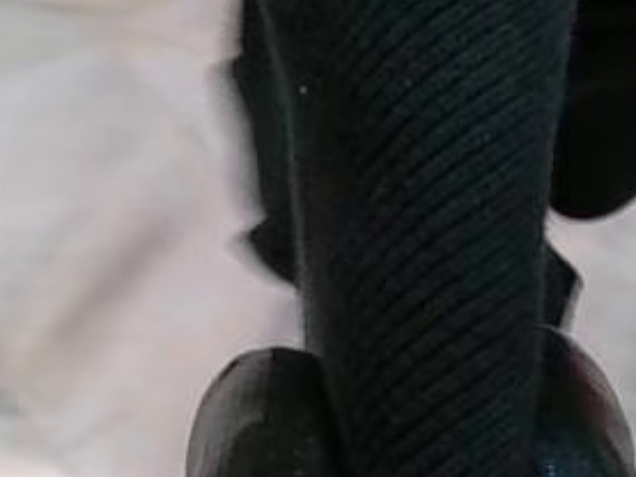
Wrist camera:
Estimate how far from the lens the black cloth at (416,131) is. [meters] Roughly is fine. Looking through the camera, the black cloth at (416,131) is about 0.06 metres away.
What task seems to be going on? The gripper seems to be handling a piece of dark ribbed fabric over a pale surface.
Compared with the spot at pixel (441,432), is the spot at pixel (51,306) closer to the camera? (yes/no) No
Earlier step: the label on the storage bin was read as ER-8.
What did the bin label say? The bin label said ER-8.
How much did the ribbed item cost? Can't tell from a photo
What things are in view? Dark ribbed fabric, dark gripper fingers, pale surface
